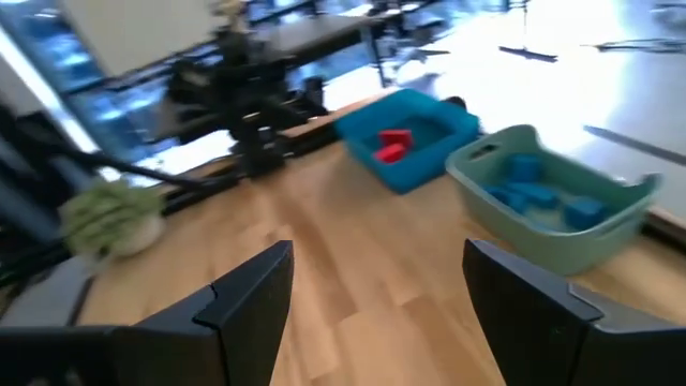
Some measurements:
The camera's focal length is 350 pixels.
Prompt: Do you know how far the fingertips are from the blue cube at (584, 210)? Tell me briefly.
Response: Approximately 0.386 m.

Prompt: Must the jaws be moved left so they line up with the teal bin at (565, 250)? (Y/N)
Response: N

Prompt: Along the approach direction, how far must the gripper still advance to reach the teal bin at (565, 250)? Tell me briefly.
Response: Around 0.200 m to go.

